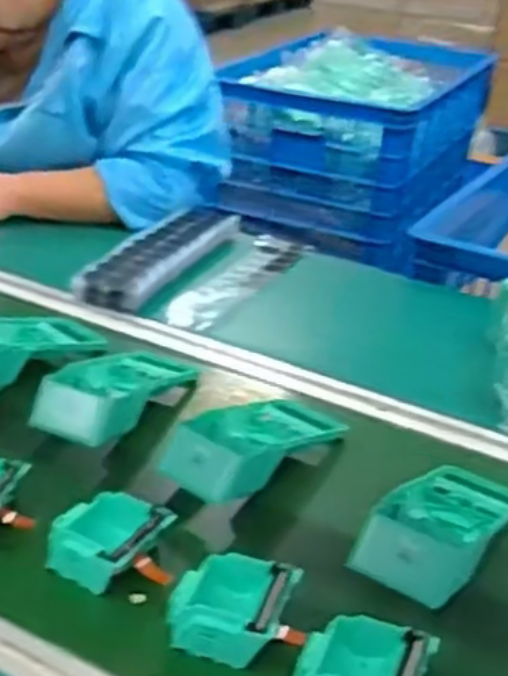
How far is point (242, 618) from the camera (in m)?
0.613
